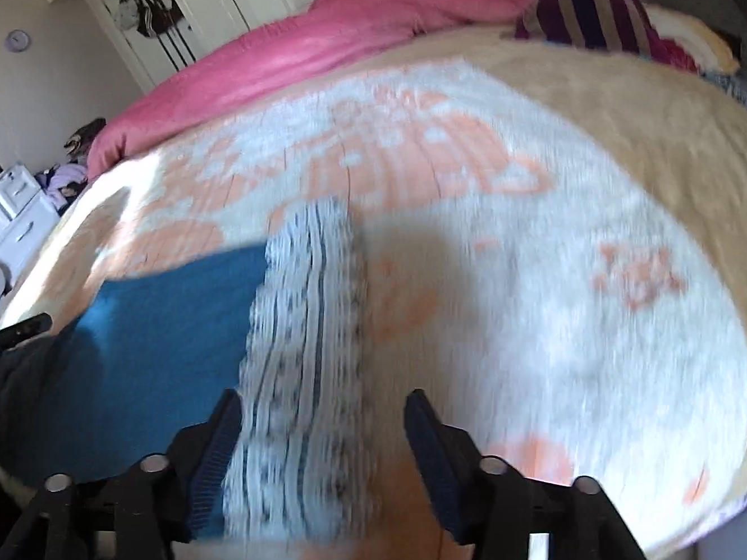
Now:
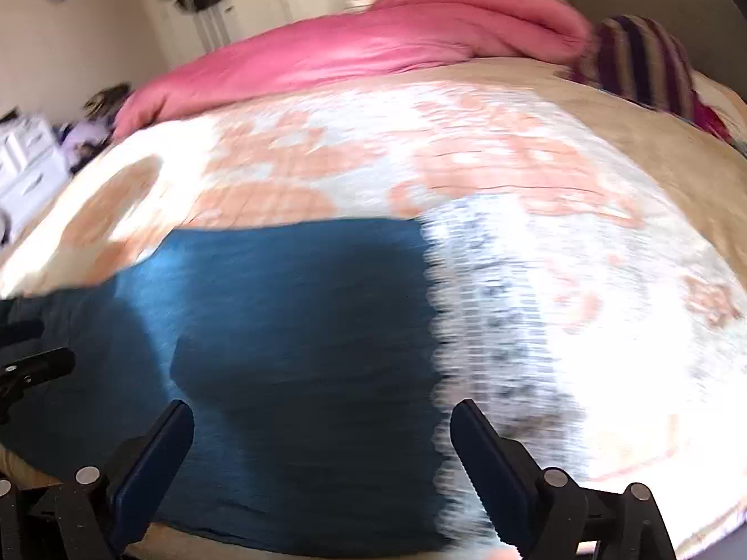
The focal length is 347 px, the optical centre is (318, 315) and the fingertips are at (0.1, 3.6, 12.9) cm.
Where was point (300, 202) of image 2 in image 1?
[200, 238]
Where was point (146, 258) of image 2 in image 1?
[87, 309]
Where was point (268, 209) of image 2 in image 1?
[177, 249]
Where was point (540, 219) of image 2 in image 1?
[403, 214]
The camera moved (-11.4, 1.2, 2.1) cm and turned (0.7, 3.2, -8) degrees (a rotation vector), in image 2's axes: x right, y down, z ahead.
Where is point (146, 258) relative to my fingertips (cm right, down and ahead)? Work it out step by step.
Same point in image 1: (87, 309)
Lens distortion: too large to triangulate
Depth ≈ 29.5 cm
Right of the camera ≈ -16.3 cm
Down from the camera ≈ -5.4 cm
Offset = (right, down, depth) - fingertips = (-16.3, -5.4, 29.5) - (0.1, 3.6, 12.9) = (-16.4, -9.0, 16.6) cm
Is that point where the fingertips would close? no
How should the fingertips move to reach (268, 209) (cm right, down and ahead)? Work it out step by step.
Same point in image 1: (177, 249)
Lens distortion: too large to triangulate
Depth ≈ 32.4 cm
Right of the camera ≈ -4.9 cm
Down from the camera ≈ -10.3 cm
Offset = (right, down, depth) - fingertips = (-4.9, -10.3, 32.4) - (0.1, 3.6, 12.9) = (-5.0, -13.9, 19.5) cm
Is that point where the fingertips would close? no
